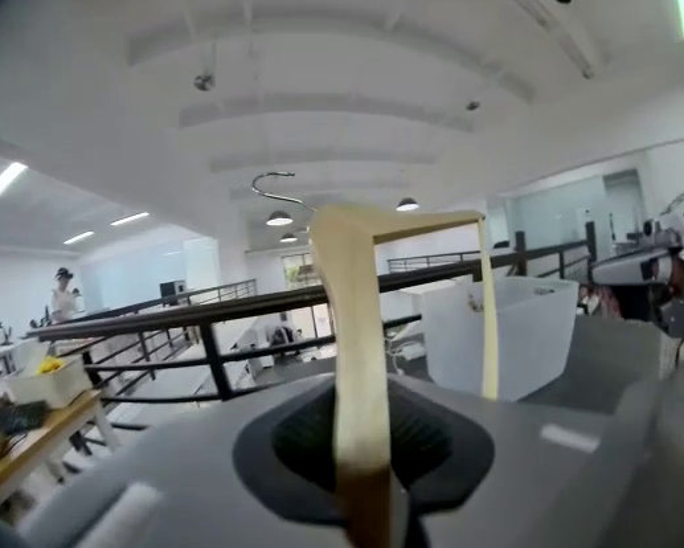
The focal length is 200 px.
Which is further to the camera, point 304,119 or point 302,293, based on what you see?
point 304,119

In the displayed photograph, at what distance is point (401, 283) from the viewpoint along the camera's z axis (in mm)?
907

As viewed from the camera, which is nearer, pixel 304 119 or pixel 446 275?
pixel 446 275

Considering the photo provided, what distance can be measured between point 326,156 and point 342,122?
1078 millimetres

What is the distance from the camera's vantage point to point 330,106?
2793 mm

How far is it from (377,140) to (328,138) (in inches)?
42.16

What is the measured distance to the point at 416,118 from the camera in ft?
10.247

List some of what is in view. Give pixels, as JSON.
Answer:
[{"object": "black railing", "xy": [164, 323]}, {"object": "container", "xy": [512, 334]}]

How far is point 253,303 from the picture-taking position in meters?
0.780

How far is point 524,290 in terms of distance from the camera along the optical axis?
477mm

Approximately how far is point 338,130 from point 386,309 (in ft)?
20.694

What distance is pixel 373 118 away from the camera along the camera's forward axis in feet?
10.350

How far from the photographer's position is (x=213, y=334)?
752mm

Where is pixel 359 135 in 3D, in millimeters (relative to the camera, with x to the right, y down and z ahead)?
(322, -2859, 3613)

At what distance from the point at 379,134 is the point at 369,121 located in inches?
18.08

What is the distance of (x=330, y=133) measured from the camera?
3454mm

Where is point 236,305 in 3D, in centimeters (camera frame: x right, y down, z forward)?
(-43.4, 12.7, 76.6)
